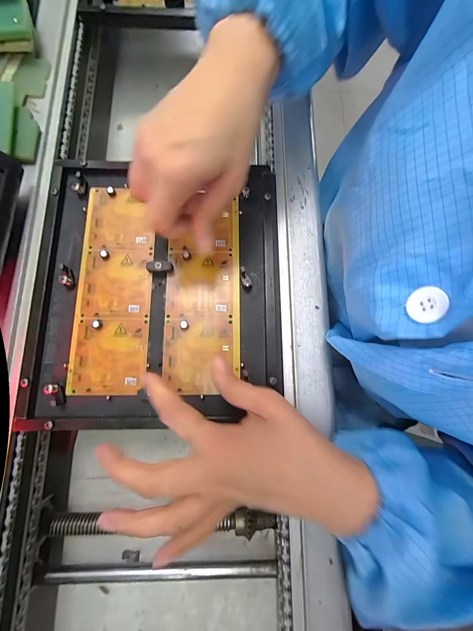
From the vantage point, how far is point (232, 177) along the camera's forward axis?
19.5 cm

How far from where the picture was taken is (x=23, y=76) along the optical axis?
29.7 centimetres

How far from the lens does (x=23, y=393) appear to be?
23.6cm

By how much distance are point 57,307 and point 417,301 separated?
30.0cm

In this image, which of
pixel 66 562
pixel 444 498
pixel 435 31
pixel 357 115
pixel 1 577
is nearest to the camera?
pixel 435 31

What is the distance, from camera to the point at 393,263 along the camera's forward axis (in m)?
0.166

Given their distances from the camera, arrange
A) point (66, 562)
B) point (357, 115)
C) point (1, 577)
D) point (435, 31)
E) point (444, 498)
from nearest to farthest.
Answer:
point (435, 31), point (444, 498), point (1, 577), point (66, 562), point (357, 115)

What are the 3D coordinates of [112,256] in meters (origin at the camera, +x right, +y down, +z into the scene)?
(-0.127, -0.060, 0.275)

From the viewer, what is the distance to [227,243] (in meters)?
0.284

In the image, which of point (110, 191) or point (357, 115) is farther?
point (357, 115)

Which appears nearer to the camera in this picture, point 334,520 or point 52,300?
point 334,520

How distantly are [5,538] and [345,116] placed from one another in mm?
788

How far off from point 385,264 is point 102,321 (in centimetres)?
24.5

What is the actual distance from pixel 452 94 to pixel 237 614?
49.3 centimetres

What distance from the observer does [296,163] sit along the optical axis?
29.3 centimetres

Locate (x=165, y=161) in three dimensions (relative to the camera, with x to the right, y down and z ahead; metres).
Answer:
(-0.046, -0.100, 0.174)

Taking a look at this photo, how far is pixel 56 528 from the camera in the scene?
0.925ft

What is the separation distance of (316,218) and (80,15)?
0.386 meters

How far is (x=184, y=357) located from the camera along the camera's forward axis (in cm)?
25.8

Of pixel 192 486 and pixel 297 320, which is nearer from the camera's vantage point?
pixel 192 486

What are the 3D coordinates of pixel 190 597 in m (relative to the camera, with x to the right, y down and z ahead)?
(-0.053, 0.325, 0.310)

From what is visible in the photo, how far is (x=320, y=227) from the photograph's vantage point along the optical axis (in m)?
0.288

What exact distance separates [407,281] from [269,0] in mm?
180
